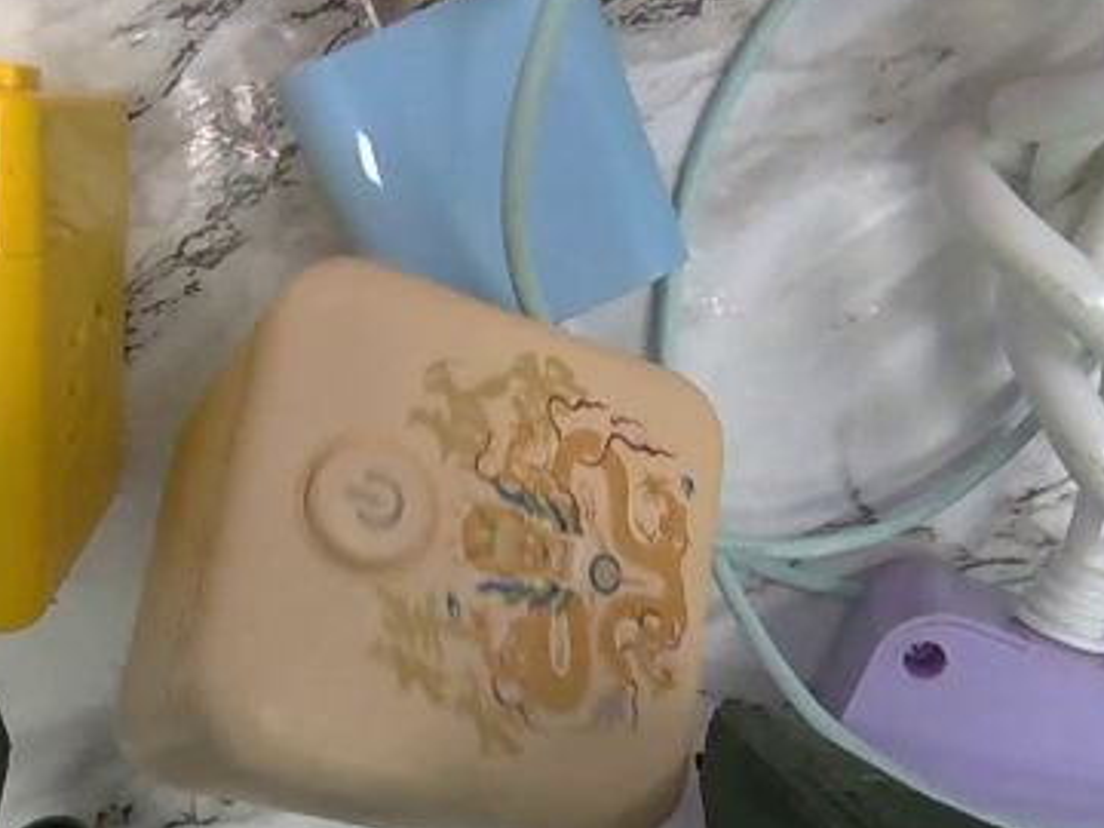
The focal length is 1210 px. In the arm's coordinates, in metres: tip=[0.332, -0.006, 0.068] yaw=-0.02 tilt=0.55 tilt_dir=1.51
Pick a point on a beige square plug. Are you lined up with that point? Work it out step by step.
Beige square plug: pixel (424, 590)
Where the gripper would land: (358, 733)
Error right in the picture ≈ 0.007 m
Error up in the picture ≈ 0.026 m
Picture right, in the arm's axes = (cos(yaw), sin(yaw)) = (cos(-0.02), sin(-0.02)) = (1.000, -0.020)
Picture up, in the arm's axes = (-sin(yaw), cos(yaw)) = (0.020, 1.000)
Move = error right × picture right + error up × picture up = 0.007 × (1.000, -0.020) + 0.026 × (0.020, 1.000) = (0.008, 0.026) m
Target = tip + move = (0.332, -0.006) + (0.008, 0.026) = (0.340, 0.020) m
Length of the move = √(0.008² + 0.026²) = 0.027 m
Lined up (within 0.02 m)? 0.027 ≥ 0.02, so no
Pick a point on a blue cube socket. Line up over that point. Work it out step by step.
Blue cube socket: pixel (397, 115)
Where the gripper would land: (358, 733)
Error right in the picture ≈ 0.006 m
Error up in the picture ≈ 0.072 m
Picture right, in the arm's axes = (cos(yaw), sin(yaw)) = (cos(-0.02), sin(-0.02)) = (1.000, -0.020)
Picture up, in the arm's axes = (-sin(yaw), cos(yaw)) = (0.020, 1.000)
Move = error right × picture right + error up × picture up = 0.006 × (1.000, -0.020) + 0.072 × (0.020, 1.000) = (0.007, 0.072) m
Target = tip + move = (0.332, -0.006) + (0.007, 0.072) = (0.339, 0.066) m
Length of the move = √(0.007² + 0.072²) = 0.072 m
Lined up to begin with (within 0.02 m)? 0.072 ≥ 0.02, so no
